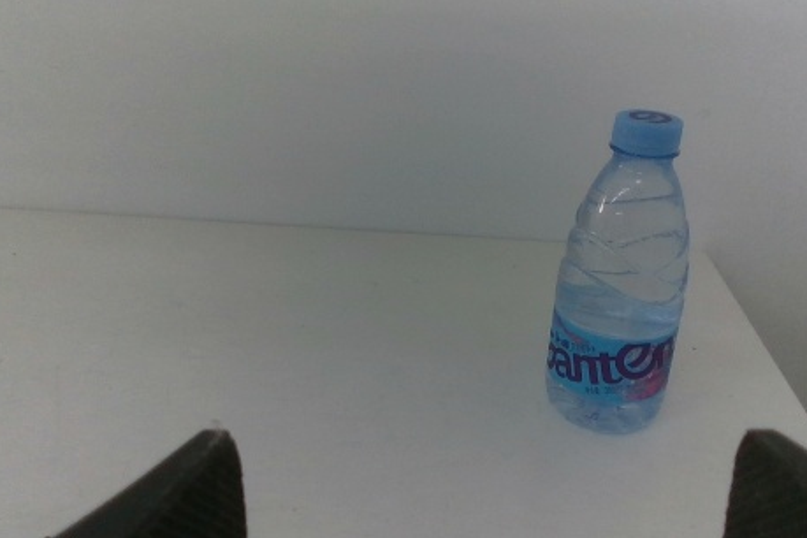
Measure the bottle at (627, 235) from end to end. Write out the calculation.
Real span: about 16.1 cm
Endpoints: (601, 432), (644, 111)
Span in pixels = sqrt((644 - 601)^2 + (432 - 111)^2) = 324 px
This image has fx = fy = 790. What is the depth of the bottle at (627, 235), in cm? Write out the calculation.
Distance from the camera = focal length * real span / span in pixels = 790 * 16.1 / 324 = 39.3 cm
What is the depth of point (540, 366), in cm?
47.3
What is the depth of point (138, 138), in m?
0.622
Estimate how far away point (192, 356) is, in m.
0.452
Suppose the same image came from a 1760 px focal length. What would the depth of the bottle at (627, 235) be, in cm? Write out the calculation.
Distance from the camera = focal length * real span / span in pixels = 1760 * 16.1 / 324 = 87.5 cm
